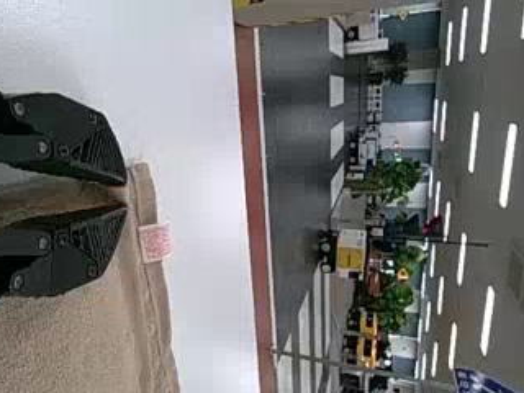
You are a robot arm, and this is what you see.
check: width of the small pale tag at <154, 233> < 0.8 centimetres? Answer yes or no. no
